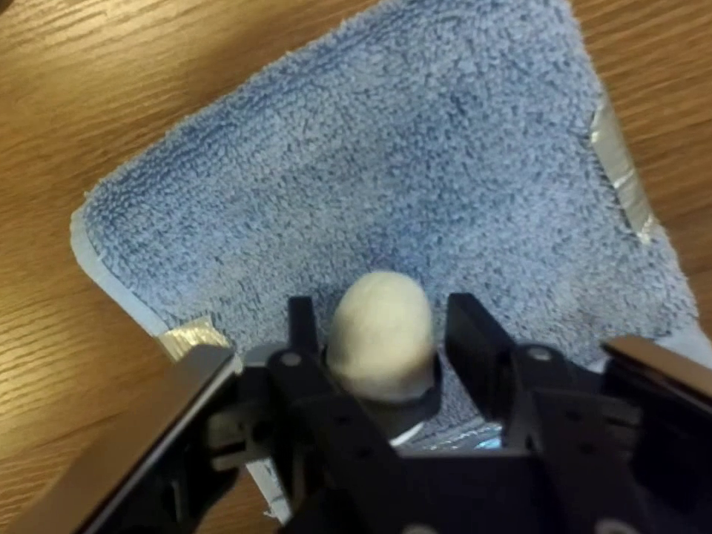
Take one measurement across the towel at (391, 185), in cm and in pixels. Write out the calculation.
Real size ~ 17.6 cm
Edges: (96, 185), (638, 185)
Size in the image = 638 - 96 = 542 px
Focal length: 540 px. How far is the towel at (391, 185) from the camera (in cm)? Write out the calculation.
Distance = focal length * real size / size in the image = 540 * 17.6 / 542 = 17.5 cm
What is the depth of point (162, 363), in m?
0.231
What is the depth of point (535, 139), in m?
0.166
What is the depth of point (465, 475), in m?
0.088
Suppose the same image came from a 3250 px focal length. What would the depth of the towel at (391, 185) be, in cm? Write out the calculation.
Distance = focal length * real size / size in the image = 3250 * 17.6 / 542 = 105.5 cm
